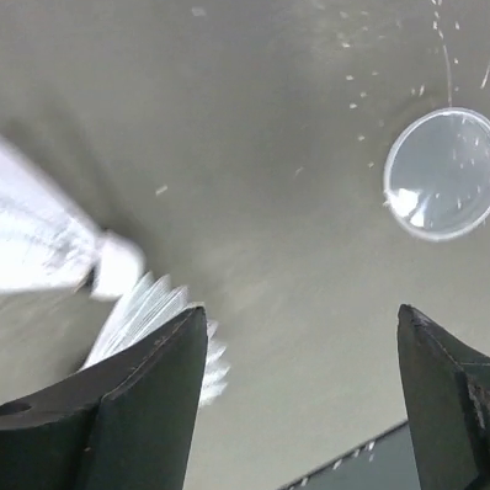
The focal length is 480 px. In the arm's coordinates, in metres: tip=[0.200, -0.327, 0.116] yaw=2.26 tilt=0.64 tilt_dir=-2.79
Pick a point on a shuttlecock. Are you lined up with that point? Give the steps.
Shuttlecock: at (152, 303)
Where the gripper would land if lowered vertically: (256, 245)
Gap right in the image ≈ -0.052 m
Gap up in the image ≈ -0.024 m
Image right, in the arm's axes = (cos(yaw), sin(yaw)) = (cos(2.26), sin(2.26)) = (-0.636, 0.772)
Image up, in the arm's axes = (-sin(yaw), cos(yaw)) = (-0.772, -0.636)
Move = gap right · image right + gap up · image up = -0.052 · (-0.636, 0.772) + (-0.024) · (-0.772, -0.636) = (0.052, -0.025) m
Target = tip + move = (0.200, -0.327) + (0.052, -0.025) = (0.252, -0.352) m
Length of the move = √(0.052² + (-0.025)²) = 0.058 m
Lined up (within 0.02 m)? 0.058 ≥ 0.02, so no
